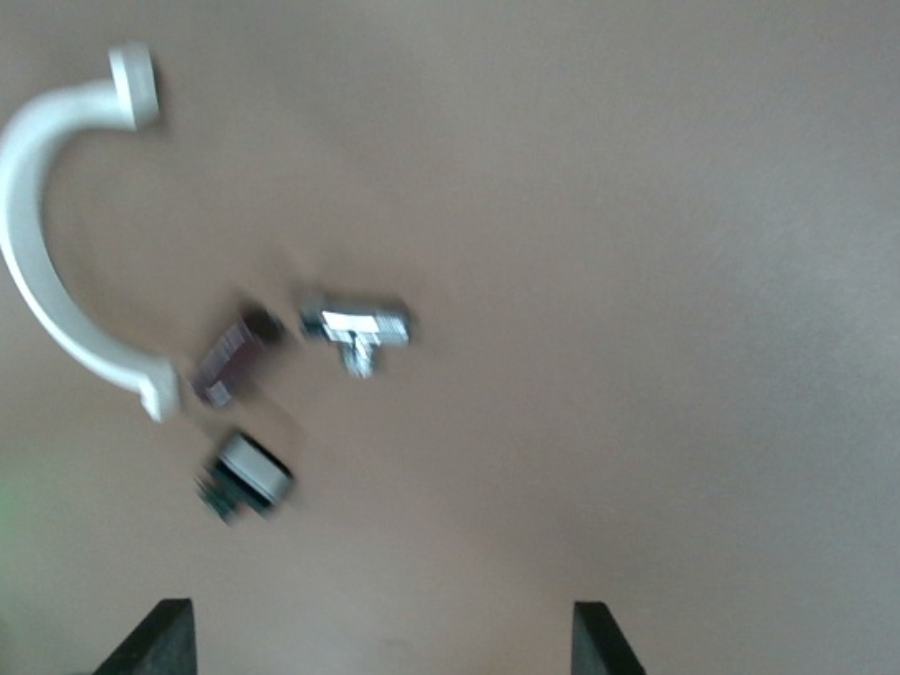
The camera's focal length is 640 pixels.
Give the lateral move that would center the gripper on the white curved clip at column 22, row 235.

left: 21.9 cm

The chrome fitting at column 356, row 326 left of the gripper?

yes

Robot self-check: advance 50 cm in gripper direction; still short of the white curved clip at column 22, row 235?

no

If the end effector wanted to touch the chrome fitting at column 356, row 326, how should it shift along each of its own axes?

left: 2.6 cm, up: 8.2 cm and forward: 18.7 cm

